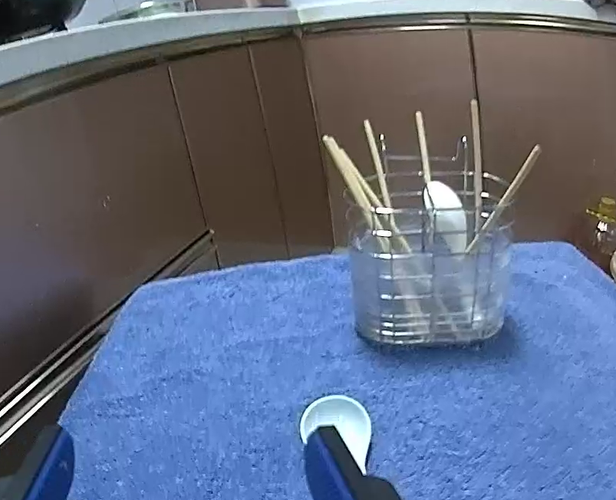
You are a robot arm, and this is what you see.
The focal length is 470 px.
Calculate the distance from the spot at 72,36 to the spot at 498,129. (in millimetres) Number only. 985
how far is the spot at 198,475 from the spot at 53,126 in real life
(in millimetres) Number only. 435
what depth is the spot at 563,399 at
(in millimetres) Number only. 332
